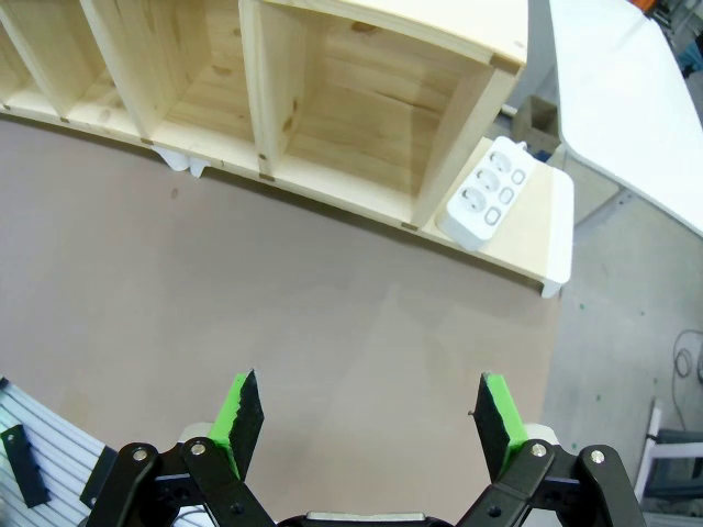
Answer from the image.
Side to side, the width of the white power strip is about 7.1 cm.
Measured from the camera, the white power strip is 48.3 cm away.
